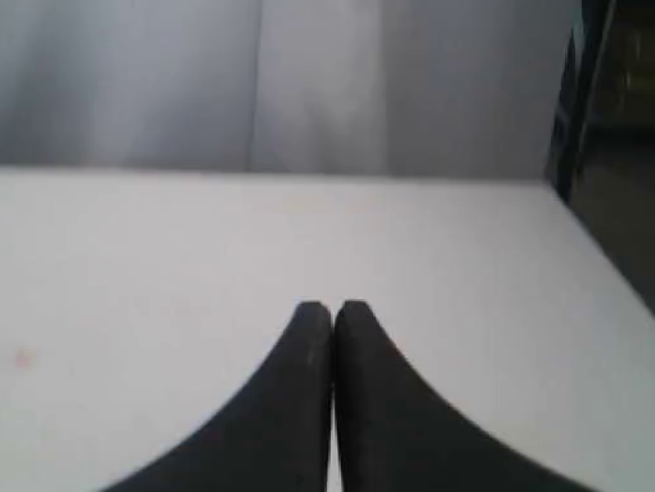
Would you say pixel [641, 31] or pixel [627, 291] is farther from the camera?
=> pixel [641, 31]
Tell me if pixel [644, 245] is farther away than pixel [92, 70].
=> yes
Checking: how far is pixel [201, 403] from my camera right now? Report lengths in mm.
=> 408 millimeters
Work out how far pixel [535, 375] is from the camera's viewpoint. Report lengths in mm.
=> 452 millimeters
